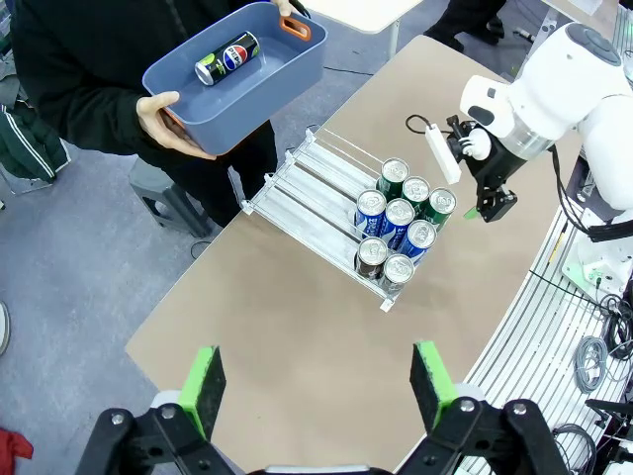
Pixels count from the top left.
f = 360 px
Operator: Could you estimate how far the spot at [351, 33] is from the camera?
A: 122.5 centimeters
B: 217.2 centimeters
Robot: B
Operator: Tell me how far into the scene the rack at pixel [306, 188] sits, measured from the camera.
A: 9.2 centimeters
B: 38.3 centimeters
C: 78.2 centimeters
D: 18.8 centimeters
Robot: C
Operator: Of the spot at [110, 166] and the spot at [174, 350], which one is farther from the camera?
A: the spot at [110, 166]
B: the spot at [174, 350]
Robot: A
Operator: The spot at [119, 120] is how far from the camera?
A: 80.2 centimeters
B: 127.6 centimeters
C: 50.4 centimeters
Robot: C
